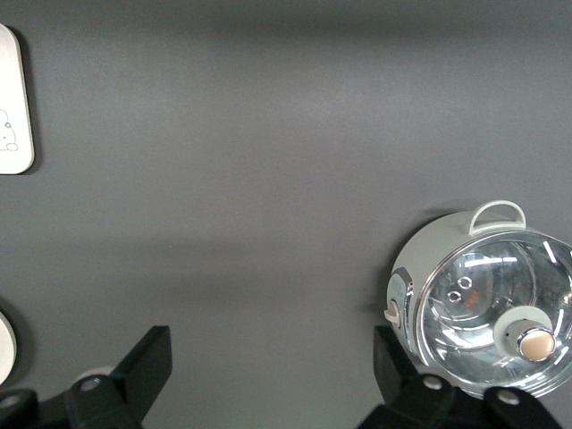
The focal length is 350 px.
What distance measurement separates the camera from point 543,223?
1.846ft

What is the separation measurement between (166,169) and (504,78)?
540mm

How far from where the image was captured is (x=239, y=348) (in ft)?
2.00

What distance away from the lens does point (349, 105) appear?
529 mm

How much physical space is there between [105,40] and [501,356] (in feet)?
2.44

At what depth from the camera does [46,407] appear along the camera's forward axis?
0.10 m

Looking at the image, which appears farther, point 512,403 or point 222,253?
point 222,253

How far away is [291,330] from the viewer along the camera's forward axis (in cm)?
60.2

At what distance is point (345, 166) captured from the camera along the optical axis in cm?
54.7

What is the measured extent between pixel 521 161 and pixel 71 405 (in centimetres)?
63.6

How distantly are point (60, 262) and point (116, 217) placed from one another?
0.13 meters

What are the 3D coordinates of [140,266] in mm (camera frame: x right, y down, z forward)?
(-249, 86, 581)

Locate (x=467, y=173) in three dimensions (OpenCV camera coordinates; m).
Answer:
(0.286, -0.067, 0.548)

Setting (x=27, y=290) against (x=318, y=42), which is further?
(x=27, y=290)

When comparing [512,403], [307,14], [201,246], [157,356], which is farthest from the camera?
[201,246]

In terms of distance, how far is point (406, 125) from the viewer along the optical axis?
53.4 centimetres

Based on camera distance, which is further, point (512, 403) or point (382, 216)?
point (382, 216)

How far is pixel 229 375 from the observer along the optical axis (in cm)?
62.0

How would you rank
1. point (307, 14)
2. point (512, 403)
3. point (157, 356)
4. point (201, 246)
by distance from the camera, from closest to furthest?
point (512, 403) < point (157, 356) < point (307, 14) < point (201, 246)

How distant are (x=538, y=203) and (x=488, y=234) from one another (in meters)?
0.20

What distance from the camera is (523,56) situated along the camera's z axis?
1.686 feet

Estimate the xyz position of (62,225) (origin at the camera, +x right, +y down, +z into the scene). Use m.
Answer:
(-0.375, 0.016, 0.569)

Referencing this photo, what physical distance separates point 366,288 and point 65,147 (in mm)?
541
